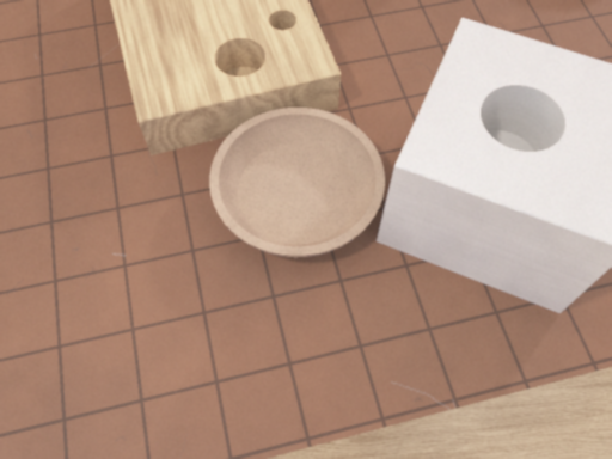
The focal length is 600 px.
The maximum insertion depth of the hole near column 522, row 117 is 3.0cm.
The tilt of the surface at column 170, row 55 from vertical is 90 degrees.
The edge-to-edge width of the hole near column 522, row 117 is 3.3cm.
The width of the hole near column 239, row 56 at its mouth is 2.5cm.
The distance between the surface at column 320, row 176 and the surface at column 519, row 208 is 10.5cm.
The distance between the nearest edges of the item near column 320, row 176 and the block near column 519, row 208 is 0.4cm.
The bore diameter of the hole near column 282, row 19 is 1.5cm.
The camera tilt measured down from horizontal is 62 degrees.
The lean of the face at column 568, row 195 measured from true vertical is 90 degrees.
